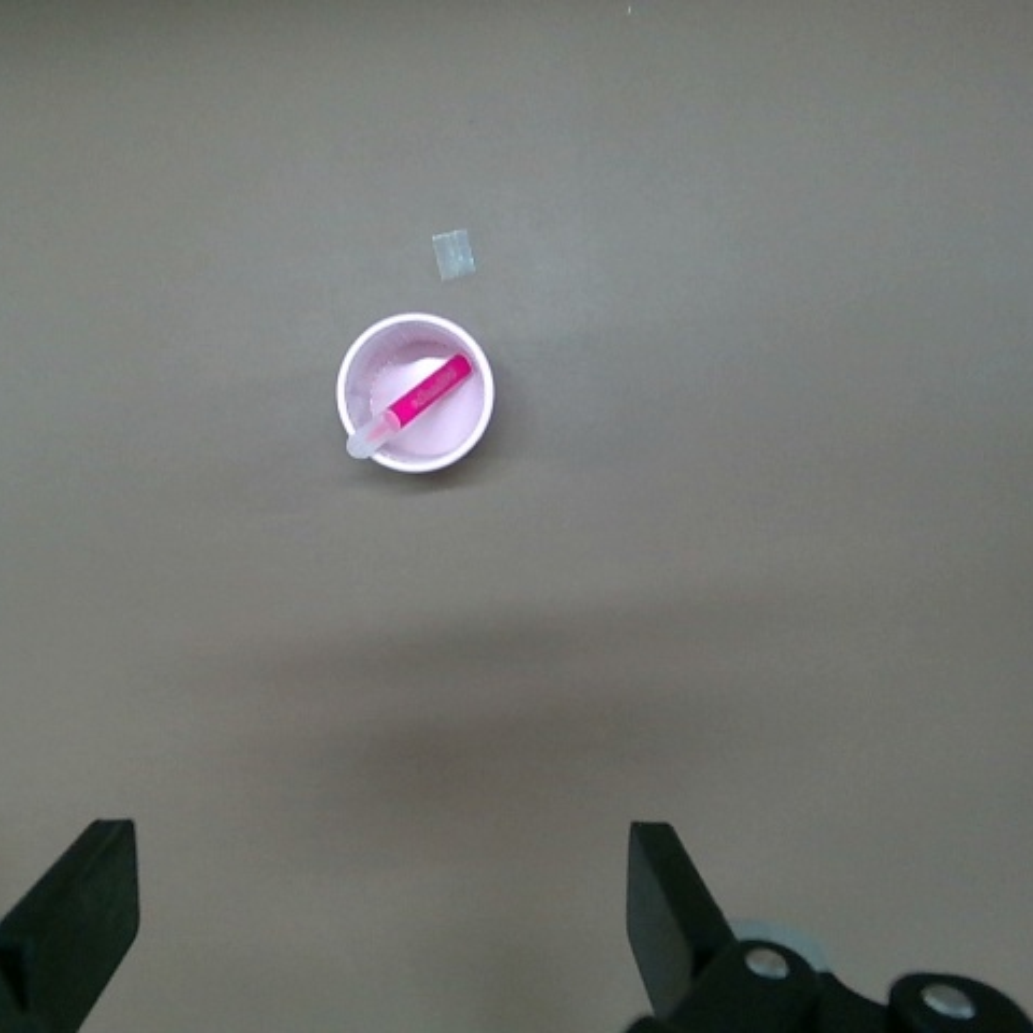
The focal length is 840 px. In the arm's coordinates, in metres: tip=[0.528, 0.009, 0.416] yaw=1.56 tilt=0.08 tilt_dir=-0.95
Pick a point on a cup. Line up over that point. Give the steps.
Cup: at (465, 433)
Going straight down, the gripper lands at: (465, 532)
Offset right in the image ≈ 0.001 m
Offset up in the image ≈ 0.069 m
Image right, in the arm's axes = (cos(yaw), sin(yaw)) = (cos(1.56), sin(1.56)) = (0.011, 1.000)
Image up, in the arm's axes = (-sin(yaw), cos(yaw)) = (-1.000, 0.011)
Move = offset right × image right + offset up × image up = 0.001 × (0.011, 1.000) + 0.069 × (-1.000, 0.011) = (-0.069, 0.002) m
Target = tip + move = (0.528, 0.009) + (-0.069, 0.002) = (0.459, 0.011) m
Distance to move = √((-0.069)² + 0.002²) = 0.069 m
Lined up before the move (within 0.02 m)? 0.069 ≥ 0.02, so no
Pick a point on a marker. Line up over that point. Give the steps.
Marker: at (429, 397)
Going straight down, the gripper lands at: (465, 532)
Offset right in the image ≈ -0.020 m
Offset up in the image ≈ 0.093 m
Image right, in the arm's axes = (cos(yaw), sin(yaw)) = (cos(1.56), sin(1.56)) = (0.011, 1.000)
Image up, in the arm's axes = (-sin(yaw), cos(yaw)) = (-1.000, 0.011)
Move = offset right × image right + offset up × image up = -0.020 × (0.011, 1.000) + 0.093 × (-1.000, 0.011) = (-0.093, -0.019) m
Target = tip + move = (0.528, 0.009) + (-0.093, -0.019) = (0.435, -0.010) m
Distance to move = √((-0.093)² + (-0.019)²) = 0.095 m
Lined up before the move (within 0.02 m)? 0.095 ≥ 0.02, so no
